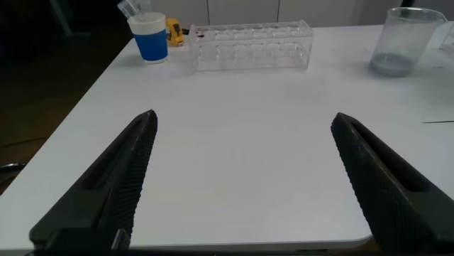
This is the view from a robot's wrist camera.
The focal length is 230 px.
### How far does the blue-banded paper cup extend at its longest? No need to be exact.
104 mm.

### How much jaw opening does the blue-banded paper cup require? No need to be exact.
61 mm.

